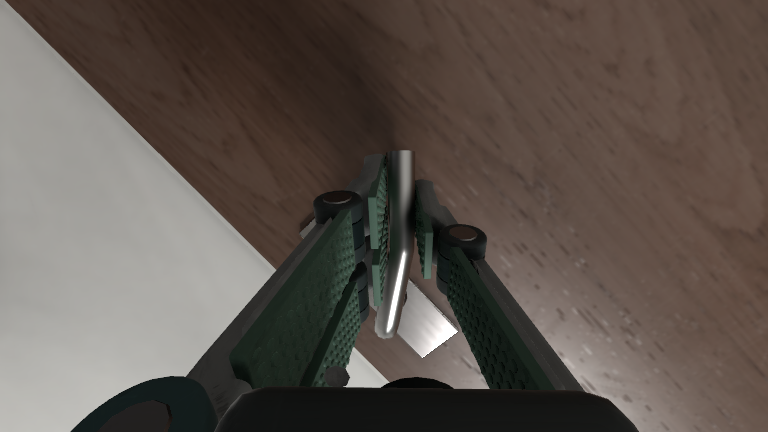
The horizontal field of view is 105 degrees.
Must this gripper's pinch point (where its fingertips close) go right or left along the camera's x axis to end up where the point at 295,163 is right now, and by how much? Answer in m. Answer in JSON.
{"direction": "left", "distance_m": 0.079}

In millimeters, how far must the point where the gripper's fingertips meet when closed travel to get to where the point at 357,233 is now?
61

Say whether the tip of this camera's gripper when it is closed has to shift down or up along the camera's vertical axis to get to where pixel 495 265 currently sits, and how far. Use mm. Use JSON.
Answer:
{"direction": "down", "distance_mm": 40}

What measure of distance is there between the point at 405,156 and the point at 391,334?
0.110 meters

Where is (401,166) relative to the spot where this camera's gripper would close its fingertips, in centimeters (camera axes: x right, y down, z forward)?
(0.0, -2.6, -1.2)

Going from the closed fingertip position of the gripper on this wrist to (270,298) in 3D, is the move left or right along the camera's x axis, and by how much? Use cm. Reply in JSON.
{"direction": "left", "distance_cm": 3.6}

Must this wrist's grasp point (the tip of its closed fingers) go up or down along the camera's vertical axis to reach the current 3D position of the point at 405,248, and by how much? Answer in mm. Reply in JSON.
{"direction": "down", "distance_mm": 20}

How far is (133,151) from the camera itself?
346mm

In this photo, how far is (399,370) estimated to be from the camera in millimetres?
261

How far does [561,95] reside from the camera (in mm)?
203

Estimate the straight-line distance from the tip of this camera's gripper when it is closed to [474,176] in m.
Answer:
0.078

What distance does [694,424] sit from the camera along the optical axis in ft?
0.793

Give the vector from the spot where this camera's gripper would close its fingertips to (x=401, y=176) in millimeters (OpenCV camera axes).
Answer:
(0, -21, -11)

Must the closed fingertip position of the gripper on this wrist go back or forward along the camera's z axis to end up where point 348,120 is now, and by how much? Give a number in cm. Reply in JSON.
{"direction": "forward", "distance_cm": 4.6}

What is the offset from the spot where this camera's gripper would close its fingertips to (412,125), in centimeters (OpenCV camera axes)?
(1.1, -6.5, 4.2)

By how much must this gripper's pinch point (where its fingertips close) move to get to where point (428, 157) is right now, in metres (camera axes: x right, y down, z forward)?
(0.024, -0.042, 0.045)

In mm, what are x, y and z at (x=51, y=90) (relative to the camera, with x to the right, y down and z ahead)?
(-386, -146, 343)

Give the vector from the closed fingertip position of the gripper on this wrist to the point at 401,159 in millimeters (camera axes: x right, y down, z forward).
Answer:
(0, -30, -12)
